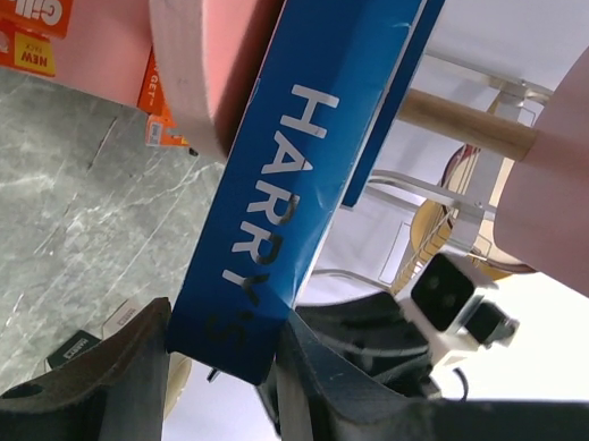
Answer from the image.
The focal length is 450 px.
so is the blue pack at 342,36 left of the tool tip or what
Nope.
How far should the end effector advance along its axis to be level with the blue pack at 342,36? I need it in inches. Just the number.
1.4
